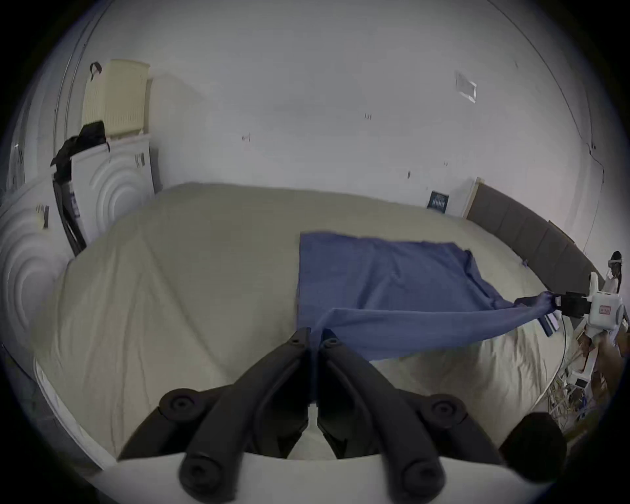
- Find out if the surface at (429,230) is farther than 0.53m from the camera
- yes
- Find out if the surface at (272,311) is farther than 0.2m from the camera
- yes
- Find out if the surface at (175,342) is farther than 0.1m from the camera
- yes
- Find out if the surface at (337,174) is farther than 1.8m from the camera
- no
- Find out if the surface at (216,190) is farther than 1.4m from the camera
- no
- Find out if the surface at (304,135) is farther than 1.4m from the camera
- no
